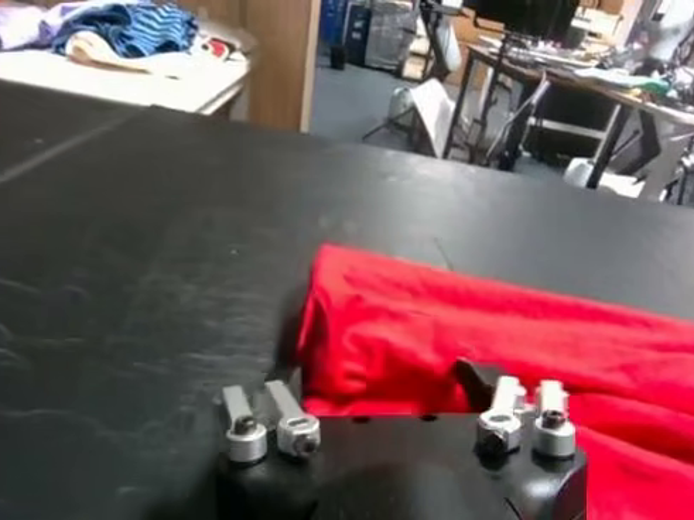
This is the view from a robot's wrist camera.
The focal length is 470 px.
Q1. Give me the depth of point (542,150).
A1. Approx. 151.9in

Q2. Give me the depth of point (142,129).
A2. Approx. 19.7in

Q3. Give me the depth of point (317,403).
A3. Approx. 8.5in

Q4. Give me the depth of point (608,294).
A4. Approx. 14.2in

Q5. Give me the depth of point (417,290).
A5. Approx. 11.0in

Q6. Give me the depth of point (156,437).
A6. Approx. 7.7in

